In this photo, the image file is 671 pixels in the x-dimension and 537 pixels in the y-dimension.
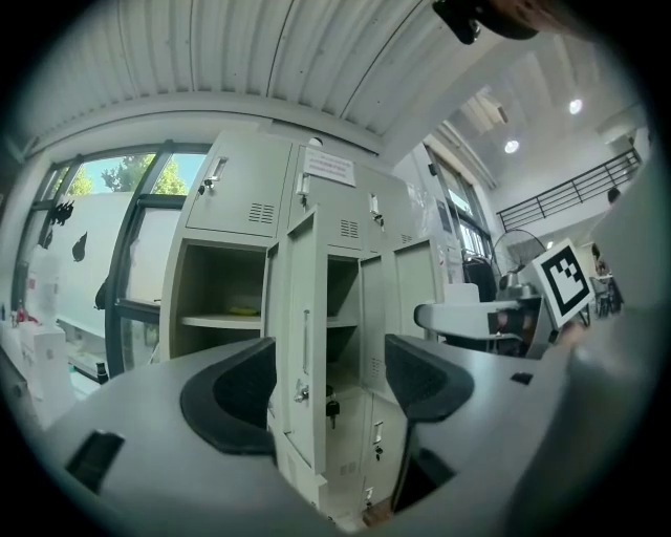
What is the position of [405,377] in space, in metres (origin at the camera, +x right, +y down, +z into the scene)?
(0.034, 0.054, 0.063)

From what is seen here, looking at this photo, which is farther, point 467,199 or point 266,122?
point 467,199

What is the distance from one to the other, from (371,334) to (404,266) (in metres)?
0.225

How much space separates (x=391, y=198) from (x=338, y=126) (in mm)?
1129

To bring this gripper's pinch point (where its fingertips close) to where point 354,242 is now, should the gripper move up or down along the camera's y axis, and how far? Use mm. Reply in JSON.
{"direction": "up", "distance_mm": 125}

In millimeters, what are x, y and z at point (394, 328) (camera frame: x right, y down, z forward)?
(156, 167, 374)

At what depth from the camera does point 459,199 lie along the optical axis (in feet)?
10.138

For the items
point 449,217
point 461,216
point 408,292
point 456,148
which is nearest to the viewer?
point 408,292

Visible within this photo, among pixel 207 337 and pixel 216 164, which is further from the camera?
pixel 207 337

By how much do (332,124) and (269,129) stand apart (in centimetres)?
57.0

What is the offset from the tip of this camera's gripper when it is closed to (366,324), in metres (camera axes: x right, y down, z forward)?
(0.094, 0.139, 0.365)

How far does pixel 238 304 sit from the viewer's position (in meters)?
0.646

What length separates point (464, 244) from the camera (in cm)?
249.3

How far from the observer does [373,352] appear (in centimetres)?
43.0

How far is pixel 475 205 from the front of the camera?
3.724 meters

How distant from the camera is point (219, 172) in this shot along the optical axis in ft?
1.309

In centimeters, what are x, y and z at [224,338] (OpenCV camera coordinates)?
(-49.2, 33.8, 59.5)

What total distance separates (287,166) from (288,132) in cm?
100.3

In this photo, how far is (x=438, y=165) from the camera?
3.103m

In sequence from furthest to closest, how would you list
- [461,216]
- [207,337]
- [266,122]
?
1. [461,216]
2. [266,122]
3. [207,337]

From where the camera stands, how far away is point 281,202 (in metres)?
0.462

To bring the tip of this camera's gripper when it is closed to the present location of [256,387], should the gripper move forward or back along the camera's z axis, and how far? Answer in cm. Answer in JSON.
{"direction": "back", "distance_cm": 4.6}

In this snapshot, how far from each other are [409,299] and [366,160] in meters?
1.499

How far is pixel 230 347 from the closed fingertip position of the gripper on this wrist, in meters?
0.075

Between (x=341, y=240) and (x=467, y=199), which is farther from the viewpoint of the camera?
(x=467, y=199)

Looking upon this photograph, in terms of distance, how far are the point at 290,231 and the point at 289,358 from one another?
0.765 ft

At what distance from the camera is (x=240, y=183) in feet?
1.383
